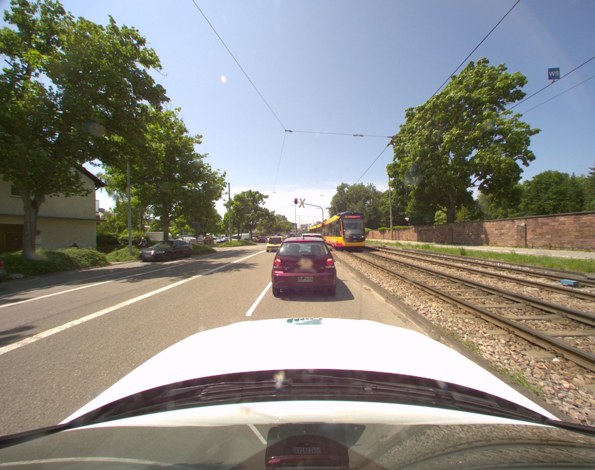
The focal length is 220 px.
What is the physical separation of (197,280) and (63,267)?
8.94 metres

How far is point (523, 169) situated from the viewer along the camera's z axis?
19.9 metres

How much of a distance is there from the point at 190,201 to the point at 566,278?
2741 cm

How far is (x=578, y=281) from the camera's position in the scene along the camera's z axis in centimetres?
632

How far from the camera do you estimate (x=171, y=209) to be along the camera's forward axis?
67.7 ft

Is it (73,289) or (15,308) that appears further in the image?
(73,289)

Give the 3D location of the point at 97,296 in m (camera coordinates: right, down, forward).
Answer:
(-5.35, 1.62, 5.83)

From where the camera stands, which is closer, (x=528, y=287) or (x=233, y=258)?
(x=528, y=287)

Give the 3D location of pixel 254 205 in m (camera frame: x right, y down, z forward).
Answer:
(-10.90, -6.47, 51.27)

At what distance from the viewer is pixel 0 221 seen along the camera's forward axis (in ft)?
47.8

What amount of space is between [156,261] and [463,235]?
25.7 meters

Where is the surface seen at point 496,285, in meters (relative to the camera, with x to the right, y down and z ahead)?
(5.55, 1.46, 6.34)

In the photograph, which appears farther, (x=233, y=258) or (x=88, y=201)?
(x=88, y=201)

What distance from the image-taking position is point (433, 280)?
7.34 m

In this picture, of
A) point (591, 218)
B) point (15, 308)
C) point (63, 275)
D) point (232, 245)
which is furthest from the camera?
point (232, 245)

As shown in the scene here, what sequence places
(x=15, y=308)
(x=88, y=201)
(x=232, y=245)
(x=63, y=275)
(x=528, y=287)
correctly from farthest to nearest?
(x=232, y=245)
(x=88, y=201)
(x=63, y=275)
(x=528, y=287)
(x=15, y=308)

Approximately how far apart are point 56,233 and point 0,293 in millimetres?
14323

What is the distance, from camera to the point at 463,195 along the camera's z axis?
23.5m

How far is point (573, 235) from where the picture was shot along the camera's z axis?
1213cm

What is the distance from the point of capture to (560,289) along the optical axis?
549cm

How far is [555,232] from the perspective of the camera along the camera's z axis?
1299 cm

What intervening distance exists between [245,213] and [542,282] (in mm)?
39808

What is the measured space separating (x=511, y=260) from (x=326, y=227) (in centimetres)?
2076
